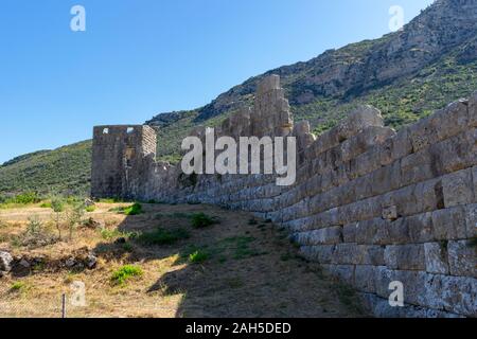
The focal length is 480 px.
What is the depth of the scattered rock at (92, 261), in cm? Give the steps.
Edge pixels: (91, 254), (91, 268)
Physical span ≈ 31.8 cm
Span in the image = 268 - 254 = 14 px
Distance = focal length · physical span / span in the image = 480 · 31.8 / 14 = 1090.3 cm
